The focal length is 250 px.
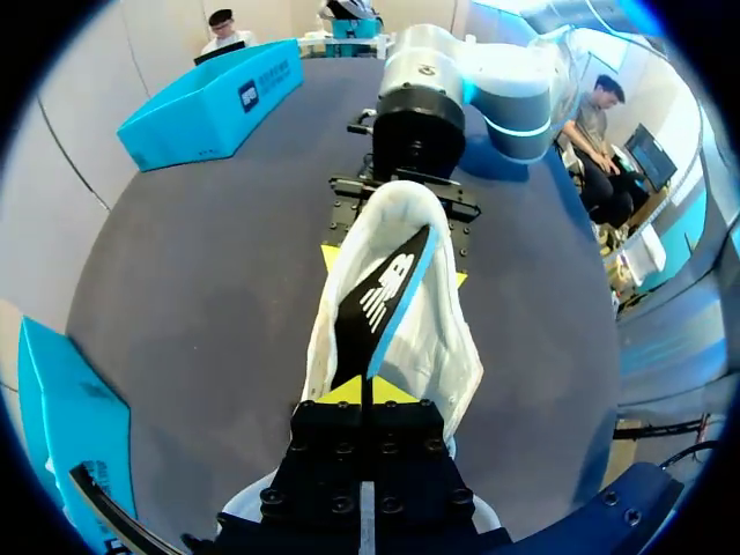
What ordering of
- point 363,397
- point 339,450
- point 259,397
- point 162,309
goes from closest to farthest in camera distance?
point 339,450
point 363,397
point 259,397
point 162,309

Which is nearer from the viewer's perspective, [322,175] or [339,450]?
[339,450]

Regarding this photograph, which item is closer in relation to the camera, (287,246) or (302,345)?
(302,345)

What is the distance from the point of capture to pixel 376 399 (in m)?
0.093

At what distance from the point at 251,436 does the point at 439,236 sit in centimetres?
22.6

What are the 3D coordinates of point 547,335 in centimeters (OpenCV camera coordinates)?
(20.2, 5.9, 21.7)

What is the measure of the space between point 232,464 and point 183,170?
46.4cm

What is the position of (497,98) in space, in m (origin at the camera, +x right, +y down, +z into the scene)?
(0.145, -0.207, 0.187)

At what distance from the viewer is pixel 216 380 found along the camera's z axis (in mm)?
192

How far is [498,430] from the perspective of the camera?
17.9cm

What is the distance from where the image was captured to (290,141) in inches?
13.21

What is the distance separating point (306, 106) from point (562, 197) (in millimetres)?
520

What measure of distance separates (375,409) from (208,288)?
236mm

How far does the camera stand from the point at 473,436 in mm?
179

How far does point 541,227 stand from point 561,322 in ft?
0.459

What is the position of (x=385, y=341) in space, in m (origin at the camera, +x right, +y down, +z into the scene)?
(0.008, 0.028, 0.113)

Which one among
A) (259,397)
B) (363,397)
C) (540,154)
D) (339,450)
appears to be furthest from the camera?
(540,154)

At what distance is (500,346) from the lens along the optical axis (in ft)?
0.702

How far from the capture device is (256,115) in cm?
34.7

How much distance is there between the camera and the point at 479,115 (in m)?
0.411

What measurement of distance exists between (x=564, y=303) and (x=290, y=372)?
322 millimetres

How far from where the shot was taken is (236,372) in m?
0.198
